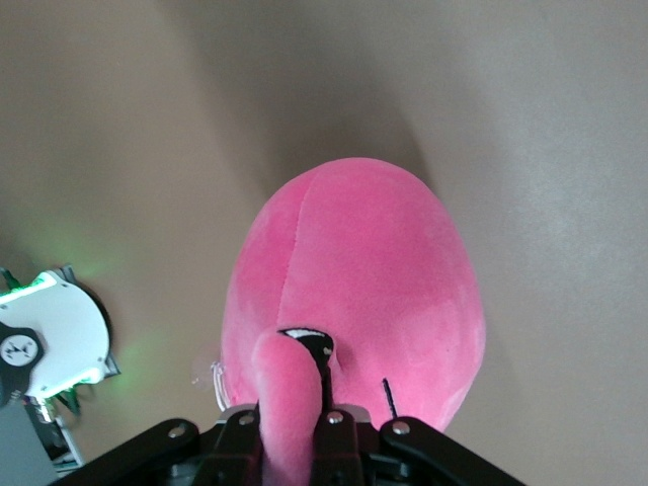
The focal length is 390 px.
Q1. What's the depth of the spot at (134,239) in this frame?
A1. 20.9 inches

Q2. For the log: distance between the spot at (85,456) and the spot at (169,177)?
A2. 21.8 inches

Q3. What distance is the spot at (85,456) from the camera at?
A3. 27.2 inches

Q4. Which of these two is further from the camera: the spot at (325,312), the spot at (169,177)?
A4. The spot at (169,177)

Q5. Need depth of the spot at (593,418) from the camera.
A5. 14.5 inches

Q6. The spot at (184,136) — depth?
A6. 18.3 inches

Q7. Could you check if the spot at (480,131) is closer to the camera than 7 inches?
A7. No

